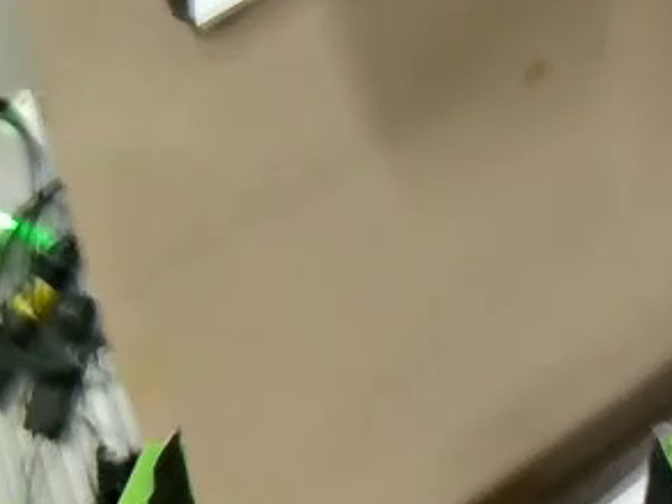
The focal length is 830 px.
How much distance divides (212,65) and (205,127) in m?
0.06

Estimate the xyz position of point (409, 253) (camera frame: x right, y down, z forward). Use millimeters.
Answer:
(43, 1, 491)

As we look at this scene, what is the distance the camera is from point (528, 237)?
17.94 inches

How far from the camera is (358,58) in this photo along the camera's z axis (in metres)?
0.56

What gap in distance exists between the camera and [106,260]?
0.63 metres

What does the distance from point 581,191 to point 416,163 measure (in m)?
0.11

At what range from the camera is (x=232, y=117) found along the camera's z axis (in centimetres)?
60.3

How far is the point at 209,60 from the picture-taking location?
63.6 cm

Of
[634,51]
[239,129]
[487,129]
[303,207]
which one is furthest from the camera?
[239,129]

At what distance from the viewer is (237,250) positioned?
1.837ft

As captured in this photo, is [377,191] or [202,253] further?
[202,253]

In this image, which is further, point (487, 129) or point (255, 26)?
point (255, 26)

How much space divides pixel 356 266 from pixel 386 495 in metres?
0.14

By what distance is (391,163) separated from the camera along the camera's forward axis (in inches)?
20.42

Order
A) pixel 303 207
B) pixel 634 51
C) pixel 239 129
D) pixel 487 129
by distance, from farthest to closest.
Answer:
pixel 239 129, pixel 303 207, pixel 487 129, pixel 634 51

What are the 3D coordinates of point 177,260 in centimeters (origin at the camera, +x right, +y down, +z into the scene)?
(-11.3, 0.6, 58.6)

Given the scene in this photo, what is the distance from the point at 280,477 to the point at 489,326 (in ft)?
0.51

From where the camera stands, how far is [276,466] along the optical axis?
19.40 inches

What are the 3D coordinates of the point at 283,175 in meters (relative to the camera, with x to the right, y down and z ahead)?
(-0.036, -0.052, 0.560)

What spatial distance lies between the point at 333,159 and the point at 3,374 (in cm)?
50.5

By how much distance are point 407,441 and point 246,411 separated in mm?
114

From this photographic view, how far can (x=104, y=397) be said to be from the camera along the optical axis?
77.6cm

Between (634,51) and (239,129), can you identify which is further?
(239,129)
